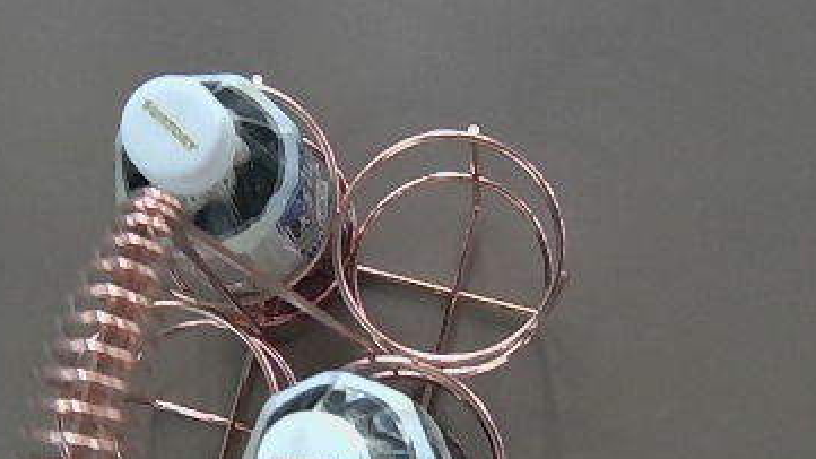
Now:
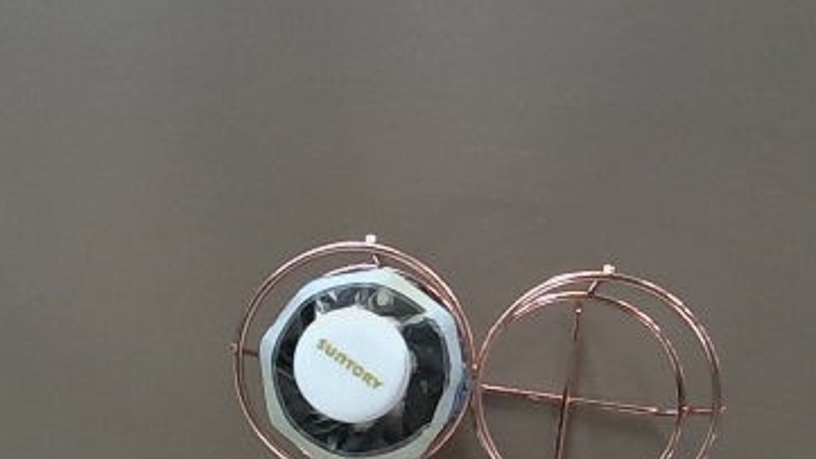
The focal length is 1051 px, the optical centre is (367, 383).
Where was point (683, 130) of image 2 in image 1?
[599, 51]
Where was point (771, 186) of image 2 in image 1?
[677, 112]
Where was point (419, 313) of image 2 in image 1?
[260, 112]
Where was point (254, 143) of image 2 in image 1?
[194, 22]
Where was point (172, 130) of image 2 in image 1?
[119, 1]
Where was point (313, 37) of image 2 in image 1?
out of view
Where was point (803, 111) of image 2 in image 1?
[715, 45]
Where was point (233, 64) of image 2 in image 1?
out of view
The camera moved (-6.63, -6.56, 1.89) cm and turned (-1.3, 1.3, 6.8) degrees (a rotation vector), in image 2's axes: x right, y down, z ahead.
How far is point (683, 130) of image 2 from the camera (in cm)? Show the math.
Same point in image 1: (599, 51)
Lens distortion: small
Without the rotation = (599, 51) rotated by (1.3, -1.3, -6.8) degrees = (533, 2)
Parallax in x = 533 - 683 = -150 px
Pixels from centre = 533 - 367 = 166 px
Depth = (focal length * move right - pixels from centre * move ahead) / parallax = (1051 * (-6.63) - 166 * 1.89) / (-150) = (-6968.13 - 313.74) / (-150) = -7281.87 / (-150) = 48.5 cm
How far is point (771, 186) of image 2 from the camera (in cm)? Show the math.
Same point in image 1: (677, 112)
Lens distortion: small
Without the rotation = (677, 112) rotated by (1.3, -1.3, -6.8) degrees = (618, 55)
Parallax in x = 618 - 771 = -153 px
Pixels from centre = 618 - 367 = 251 px
Depth = (focal length * move right - pixels from centre * move ahead) / parallax = (1051 * (-6.63) - 251 * 1.89) / (-153) = (-6968.13 - 474.39) / (-153) = -7442.52 / (-153) = 48.6 cm
